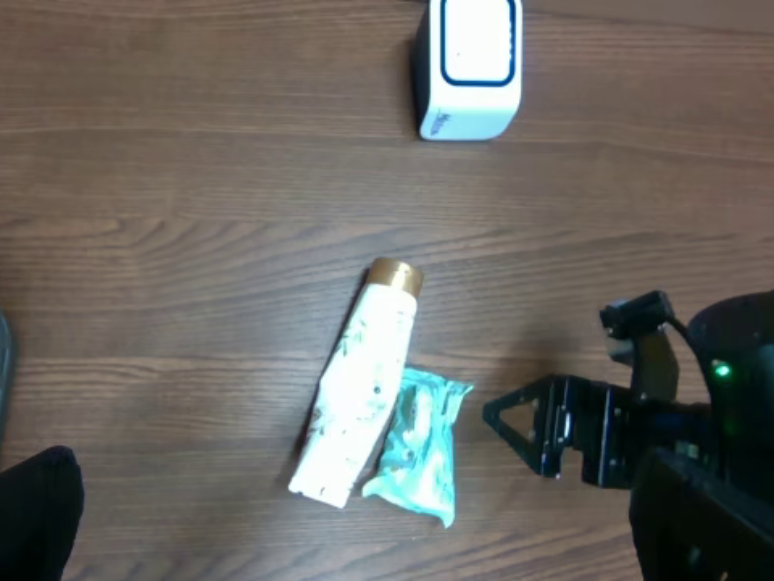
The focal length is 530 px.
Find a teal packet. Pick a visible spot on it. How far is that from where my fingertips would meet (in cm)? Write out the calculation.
Where the fingertips would meet: at (342, 477), depth: about 9.5 cm
Teal packet: at (411, 481), depth: about 42.7 cm
Ahead = object depth - fingertip depth = 42.7 - 9.5 = 33.2 cm
Right of the fingertips: about 5.3 cm
Down from the fingertips: about 12.1 cm
Total distance = sqrt(ahead^2 + right^2 + down^2) = sqrt(33.2^2 + 5.3^2 + 12.1^2) = 35.7 cm
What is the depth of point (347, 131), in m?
0.520
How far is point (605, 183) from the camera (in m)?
0.553
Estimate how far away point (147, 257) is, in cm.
46.6
